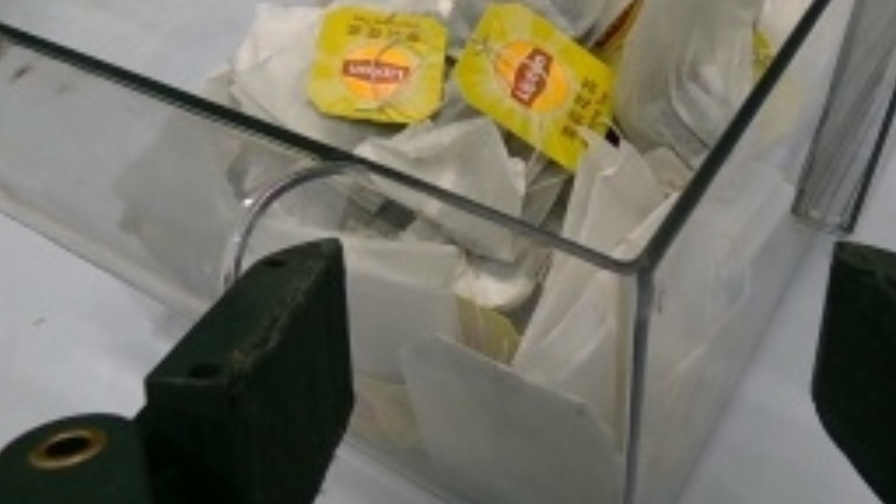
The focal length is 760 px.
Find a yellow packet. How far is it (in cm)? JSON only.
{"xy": [533, 82], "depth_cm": 15.0}
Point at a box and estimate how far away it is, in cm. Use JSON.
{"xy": [565, 432], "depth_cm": 11.0}
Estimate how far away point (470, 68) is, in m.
0.149
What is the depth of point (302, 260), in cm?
8.8
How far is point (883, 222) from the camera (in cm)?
21.0
